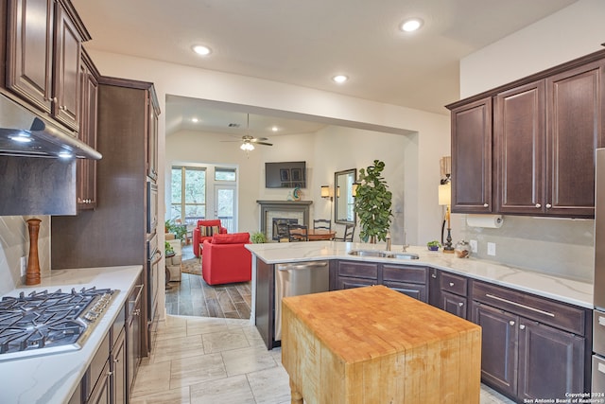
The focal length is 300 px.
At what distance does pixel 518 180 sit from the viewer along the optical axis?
239 cm

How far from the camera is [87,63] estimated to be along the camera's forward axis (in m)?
2.07

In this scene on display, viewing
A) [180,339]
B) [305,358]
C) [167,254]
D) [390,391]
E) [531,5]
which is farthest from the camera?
[167,254]

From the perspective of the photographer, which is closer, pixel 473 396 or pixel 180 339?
pixel 473 396

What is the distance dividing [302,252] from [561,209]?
2.27m

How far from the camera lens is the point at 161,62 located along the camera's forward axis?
3.39m

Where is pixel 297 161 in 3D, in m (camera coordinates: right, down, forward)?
(-0.16, -1.25, 9.05)

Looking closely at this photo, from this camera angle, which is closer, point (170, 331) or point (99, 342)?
point (99, 342)

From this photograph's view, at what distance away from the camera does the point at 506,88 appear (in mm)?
2484

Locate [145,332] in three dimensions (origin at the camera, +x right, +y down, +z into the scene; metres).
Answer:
(-1.37, 1.14, 2.57)

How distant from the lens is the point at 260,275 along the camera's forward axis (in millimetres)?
3264

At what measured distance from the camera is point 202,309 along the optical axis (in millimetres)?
4012

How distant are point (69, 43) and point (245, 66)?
6.73 feet

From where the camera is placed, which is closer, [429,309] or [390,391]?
[390,391]

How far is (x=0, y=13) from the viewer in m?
1.03

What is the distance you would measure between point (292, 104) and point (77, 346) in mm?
3504

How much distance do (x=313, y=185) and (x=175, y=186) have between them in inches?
176

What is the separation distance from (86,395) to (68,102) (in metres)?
1.48

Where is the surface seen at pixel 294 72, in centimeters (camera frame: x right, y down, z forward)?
(-10, -159, 363)

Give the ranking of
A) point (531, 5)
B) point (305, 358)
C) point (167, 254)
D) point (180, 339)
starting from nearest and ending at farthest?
point (305, 358), point (531, 5), point (180, 339), point (167, 254)

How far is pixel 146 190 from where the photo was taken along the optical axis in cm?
256

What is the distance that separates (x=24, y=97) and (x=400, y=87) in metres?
3.91

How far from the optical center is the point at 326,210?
8.16 m
